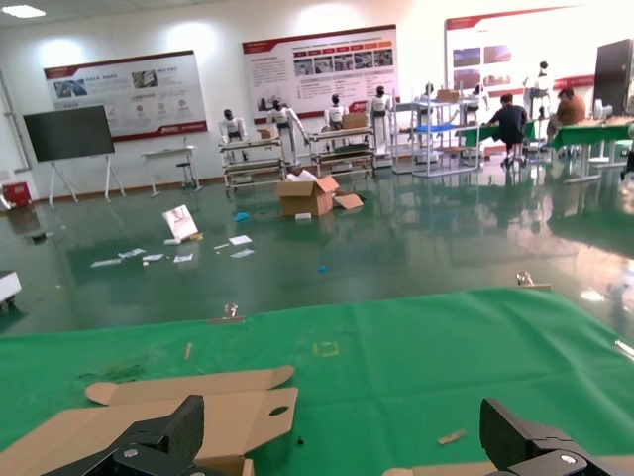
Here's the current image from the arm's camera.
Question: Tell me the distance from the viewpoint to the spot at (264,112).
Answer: 584.2 cm.

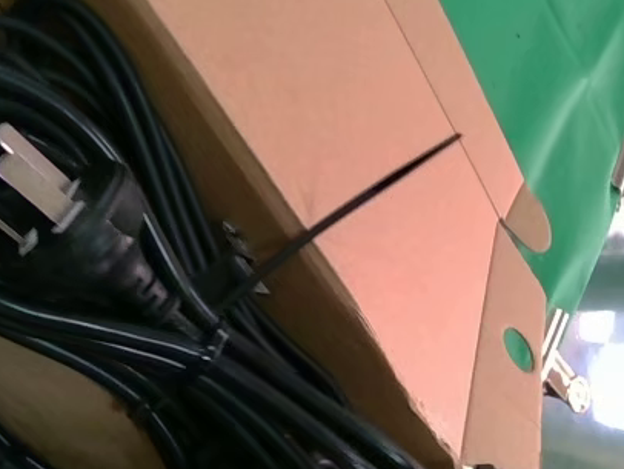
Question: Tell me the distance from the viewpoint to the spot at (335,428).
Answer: 17.8 cm.

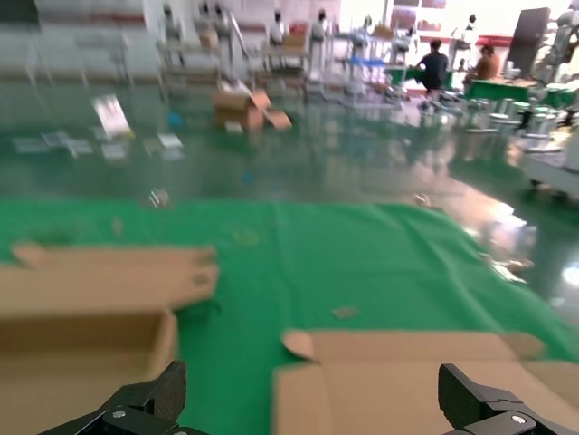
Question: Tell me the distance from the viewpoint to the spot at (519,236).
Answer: 245.2 cm.

